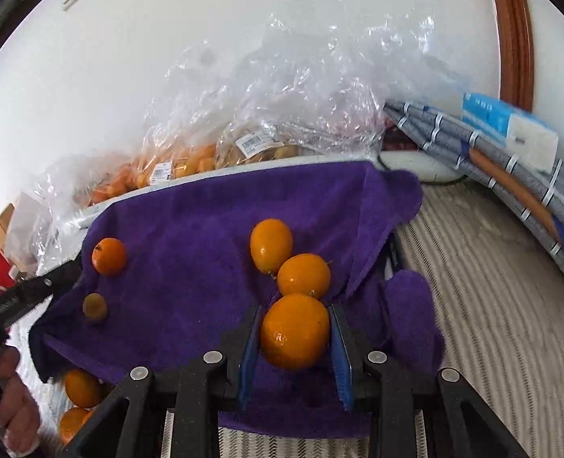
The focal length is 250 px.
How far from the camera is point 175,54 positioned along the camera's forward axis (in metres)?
0.307

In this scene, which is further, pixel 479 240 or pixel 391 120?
pixel 391 120

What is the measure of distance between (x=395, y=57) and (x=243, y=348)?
231 millimetres

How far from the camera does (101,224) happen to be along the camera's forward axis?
259mm

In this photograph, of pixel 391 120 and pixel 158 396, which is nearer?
pixel 158 396

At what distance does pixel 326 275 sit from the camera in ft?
0.469

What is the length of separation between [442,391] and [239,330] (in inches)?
3.10

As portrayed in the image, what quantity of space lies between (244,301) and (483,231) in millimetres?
214

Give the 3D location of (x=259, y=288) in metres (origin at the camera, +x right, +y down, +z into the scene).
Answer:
(-0.016, 0.041, 0.166)

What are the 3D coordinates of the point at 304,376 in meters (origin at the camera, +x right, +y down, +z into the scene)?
(0.011, 0.079, 0.115)

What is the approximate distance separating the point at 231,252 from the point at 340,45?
22.8 cm

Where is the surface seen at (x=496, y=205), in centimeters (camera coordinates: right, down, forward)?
(22.4, -3.0, 18.5)

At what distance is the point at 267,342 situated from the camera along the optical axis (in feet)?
0.313

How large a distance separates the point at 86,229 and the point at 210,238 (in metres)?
0.317

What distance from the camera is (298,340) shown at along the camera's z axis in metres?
0.093

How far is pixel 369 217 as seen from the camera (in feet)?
0.556

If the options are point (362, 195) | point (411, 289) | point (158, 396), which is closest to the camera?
point (158, 396)

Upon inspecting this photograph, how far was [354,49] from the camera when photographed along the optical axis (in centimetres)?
18.3

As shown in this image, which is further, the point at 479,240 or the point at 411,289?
the point at 479,240

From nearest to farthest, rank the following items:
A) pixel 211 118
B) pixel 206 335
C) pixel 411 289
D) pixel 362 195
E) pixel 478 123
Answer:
pixel 411 289, pixel 206 335, pixel 362 195, pixel 478 123, pixel 211 118

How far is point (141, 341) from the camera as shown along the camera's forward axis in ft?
0.504

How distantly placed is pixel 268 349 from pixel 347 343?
0.034 m

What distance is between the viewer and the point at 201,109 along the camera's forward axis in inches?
13.39
